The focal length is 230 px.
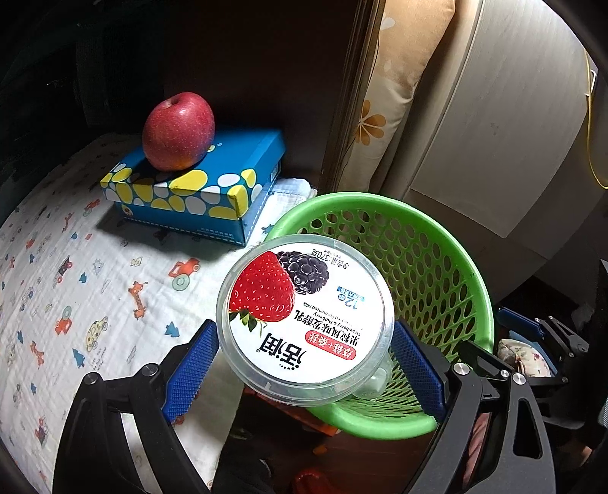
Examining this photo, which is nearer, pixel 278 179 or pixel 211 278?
pixel 211 278

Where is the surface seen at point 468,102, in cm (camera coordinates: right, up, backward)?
(34.7, 32.7, -31.4)

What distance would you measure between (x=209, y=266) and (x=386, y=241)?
9.33 inches

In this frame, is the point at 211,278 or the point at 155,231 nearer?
the point at 211,278

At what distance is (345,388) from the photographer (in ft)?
0.305

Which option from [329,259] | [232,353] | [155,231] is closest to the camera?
[232,353]

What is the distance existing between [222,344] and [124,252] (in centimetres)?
26.0

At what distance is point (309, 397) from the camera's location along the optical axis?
0.296 ft

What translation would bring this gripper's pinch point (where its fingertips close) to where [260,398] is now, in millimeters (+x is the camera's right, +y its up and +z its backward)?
(-87, -247, -277)

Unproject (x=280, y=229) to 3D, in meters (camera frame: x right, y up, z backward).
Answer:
(-0.021, 0.028, -0.219)

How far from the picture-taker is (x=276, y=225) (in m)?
0.220

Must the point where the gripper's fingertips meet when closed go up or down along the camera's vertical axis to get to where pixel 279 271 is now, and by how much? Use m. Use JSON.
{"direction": "up", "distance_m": 0.028}

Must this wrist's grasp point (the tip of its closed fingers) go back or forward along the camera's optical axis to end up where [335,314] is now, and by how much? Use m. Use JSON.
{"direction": "back", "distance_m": 0.024}

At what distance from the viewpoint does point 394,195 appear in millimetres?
667

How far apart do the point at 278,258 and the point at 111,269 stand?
267mm

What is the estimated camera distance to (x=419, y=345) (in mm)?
85

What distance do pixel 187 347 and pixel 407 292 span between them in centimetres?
33.5

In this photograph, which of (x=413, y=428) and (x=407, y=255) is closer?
(x=413, y=428)

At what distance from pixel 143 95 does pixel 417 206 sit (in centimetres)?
81.1

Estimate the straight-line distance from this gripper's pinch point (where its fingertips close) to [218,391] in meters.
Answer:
0.124

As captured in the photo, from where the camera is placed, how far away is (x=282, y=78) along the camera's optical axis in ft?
0.772

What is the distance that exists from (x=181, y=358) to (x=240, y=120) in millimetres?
329

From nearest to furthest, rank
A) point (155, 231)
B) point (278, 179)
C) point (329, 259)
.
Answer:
1. point (329, 259)
2. point (155, 231)
3. point (278, 179)

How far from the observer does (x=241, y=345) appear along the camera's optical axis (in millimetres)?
97

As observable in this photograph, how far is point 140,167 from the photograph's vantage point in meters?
0.229

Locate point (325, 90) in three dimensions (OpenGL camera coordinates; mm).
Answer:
(27, 212, -239)

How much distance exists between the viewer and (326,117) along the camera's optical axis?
269 mm
